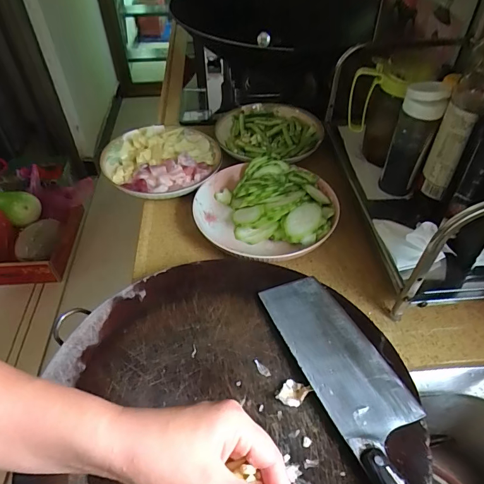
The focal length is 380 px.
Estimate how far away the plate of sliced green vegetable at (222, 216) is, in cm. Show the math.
Opposite edges: (192, 210), (340, 215)
Real size ~ 21.8 cm
Size in pixels = sqrt((340 - 192)**2 + (215 - 210)**2) = 148 px
Distance from the camera = focal length * real size / size in pixels = 380 * 21.8 / 148 = 56.0 cm
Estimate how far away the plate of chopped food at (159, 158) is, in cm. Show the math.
Opposite edges: (99, 162), (221, 162)
Real size ~ 20.6 cm
Size in pixels = 221 - 99 = 122 px
Distance from the camera = focal length * real size / size in pixels = 380 * 20.6 / 122 = 64.2 cm
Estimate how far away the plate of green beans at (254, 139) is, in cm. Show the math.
Opposite edges: (214, 130), (324, 135)
Real size ~ 20.0 cm
Size in pixels = sqrt((324 - 214)**2 + (135 - 130)**2) = 110 px
Distance from the camera = focal length * real size / size in pixels = 380 * 20.0 / 110 = 69.1 cm
